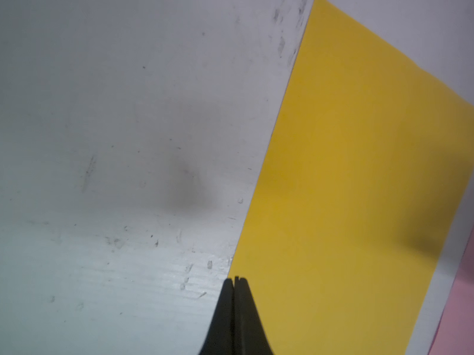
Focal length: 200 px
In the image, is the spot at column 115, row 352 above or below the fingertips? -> The spot at column 115, row 352 appears below the fingertips in the image.
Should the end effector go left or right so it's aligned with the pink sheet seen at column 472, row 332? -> Right, that's it.
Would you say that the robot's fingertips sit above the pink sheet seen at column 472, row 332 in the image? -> Yes.
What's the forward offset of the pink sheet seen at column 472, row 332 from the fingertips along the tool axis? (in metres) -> 0.07 metres in the pointing direction.
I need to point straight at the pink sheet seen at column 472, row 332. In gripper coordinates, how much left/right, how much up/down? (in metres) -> You'd move 0.28 metres to the right and 0.17 metres down.
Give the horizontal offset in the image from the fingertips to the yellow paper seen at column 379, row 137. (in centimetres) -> Roughly 11 centimetres to the right.
